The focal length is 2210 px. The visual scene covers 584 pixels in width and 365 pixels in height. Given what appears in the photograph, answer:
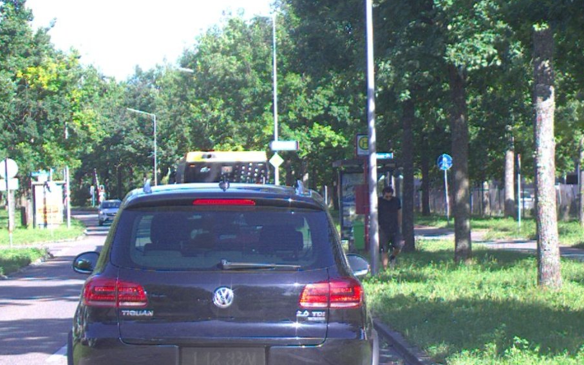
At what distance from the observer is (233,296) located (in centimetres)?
1203

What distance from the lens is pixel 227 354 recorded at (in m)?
12.0

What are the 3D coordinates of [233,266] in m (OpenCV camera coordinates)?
(-0.32, 0.46, 12.04)

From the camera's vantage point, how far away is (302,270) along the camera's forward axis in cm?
1211

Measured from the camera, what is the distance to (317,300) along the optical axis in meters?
12.2

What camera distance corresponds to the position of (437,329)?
24025 mm

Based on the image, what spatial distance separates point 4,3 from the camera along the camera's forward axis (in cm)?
6121

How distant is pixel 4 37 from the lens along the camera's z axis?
5967 cm

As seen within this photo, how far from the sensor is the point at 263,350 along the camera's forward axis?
12134 mm

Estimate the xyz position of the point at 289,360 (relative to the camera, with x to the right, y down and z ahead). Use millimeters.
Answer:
(-15, 954, 11839)

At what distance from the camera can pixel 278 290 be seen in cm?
1218

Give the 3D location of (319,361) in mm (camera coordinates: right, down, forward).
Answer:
(147, 973, 12066)
